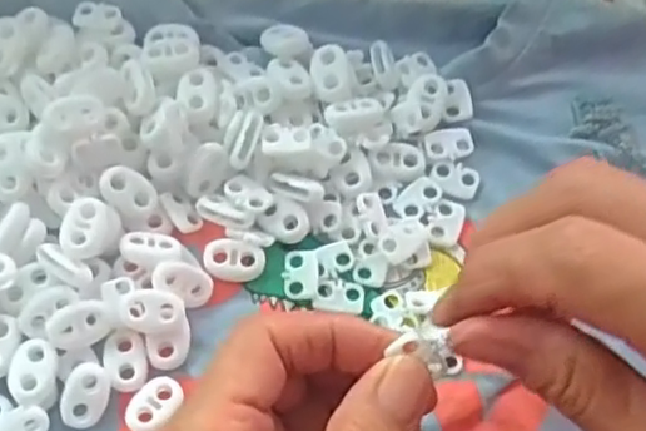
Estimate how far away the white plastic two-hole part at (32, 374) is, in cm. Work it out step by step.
Opposite edges: (32, 339), (32, 405)
Physical size: about 2.3 cm
Size in the image = 405 - 339 = 66 px
Focal length: about 790 px
Distance = focal length * physical size / size in the image = 790 * 2.3 / 66 = 27.5 cm
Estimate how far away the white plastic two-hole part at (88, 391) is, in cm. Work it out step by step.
Opposite edges: (85, 362), (85, 428)
Physical size: about 2.3 cm
Size in the image = 428 - 362 = 66 px
Distance = focal length * physical size / size in the image = 790 * 2.3 / 66 = 27.5 cm
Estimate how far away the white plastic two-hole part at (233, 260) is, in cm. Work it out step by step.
Opposite edges: (202, 260), (266, 260)
Physical size: about 2.4 cm
Size in the image = 266 - 202 = 64 px
Distance = focal length * physical size / size in the image = 790 * 2.4 / 64 = 29.6 cm
